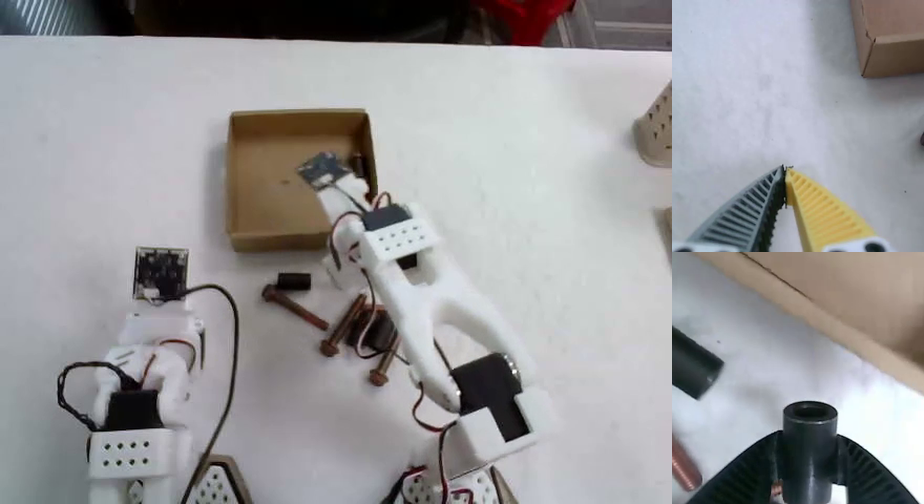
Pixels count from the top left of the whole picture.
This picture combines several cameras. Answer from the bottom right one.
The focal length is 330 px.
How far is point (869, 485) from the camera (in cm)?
10.2
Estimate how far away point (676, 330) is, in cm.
12.2
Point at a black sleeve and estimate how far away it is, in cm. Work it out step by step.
Position in the image: (810, 454)
Endpoints: (779, 454), (836, 456)
Size in the image = sqrt((836 - 779)^2 + (456 - 454)^2) = 57 px
Actual size ≈ 2.1 cm
Depth = focal length * actual size / size in the image = 330 * 2.1 / 57 = 12.2 cm
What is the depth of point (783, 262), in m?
0.122
